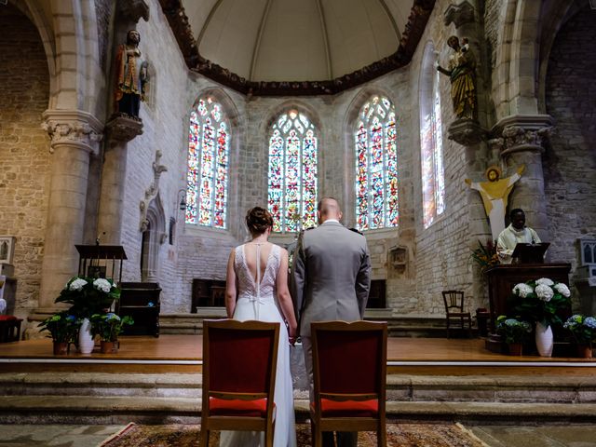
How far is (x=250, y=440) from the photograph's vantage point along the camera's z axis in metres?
2.99

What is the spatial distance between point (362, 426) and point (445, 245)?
31.3 ft

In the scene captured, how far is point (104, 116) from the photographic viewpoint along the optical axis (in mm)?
9523

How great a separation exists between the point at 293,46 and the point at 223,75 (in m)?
3.01

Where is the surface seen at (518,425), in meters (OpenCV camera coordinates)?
(1.78, 1.63, 4.04)

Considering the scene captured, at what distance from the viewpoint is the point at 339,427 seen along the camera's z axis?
8.70 feet

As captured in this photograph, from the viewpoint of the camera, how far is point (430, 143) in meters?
13.8

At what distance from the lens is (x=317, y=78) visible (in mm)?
18250

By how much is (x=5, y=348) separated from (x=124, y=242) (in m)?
4.39

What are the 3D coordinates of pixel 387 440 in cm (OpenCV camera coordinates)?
(63, 153, 352)

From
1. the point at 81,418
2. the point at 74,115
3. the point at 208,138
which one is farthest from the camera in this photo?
the point at 208,138

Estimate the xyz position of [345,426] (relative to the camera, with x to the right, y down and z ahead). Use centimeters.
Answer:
(26, 108, 266)

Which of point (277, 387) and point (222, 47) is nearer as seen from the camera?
point (277, 387)

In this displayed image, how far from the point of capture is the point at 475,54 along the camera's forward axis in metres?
9.94

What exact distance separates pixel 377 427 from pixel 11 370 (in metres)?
4.05

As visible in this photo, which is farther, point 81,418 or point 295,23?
point 295,23

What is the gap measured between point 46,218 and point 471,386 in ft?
26.1

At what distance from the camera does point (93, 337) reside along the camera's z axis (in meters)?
5.91

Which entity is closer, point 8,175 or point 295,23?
point 8,175

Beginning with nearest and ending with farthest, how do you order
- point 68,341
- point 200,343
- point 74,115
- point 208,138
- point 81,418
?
point 81,418, point 68,341, point 200,343, point 74,115, point 208,138

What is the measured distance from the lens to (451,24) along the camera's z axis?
37.6 feet

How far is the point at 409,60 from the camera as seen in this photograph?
15711 mm

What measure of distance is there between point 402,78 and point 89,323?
13.1 metres
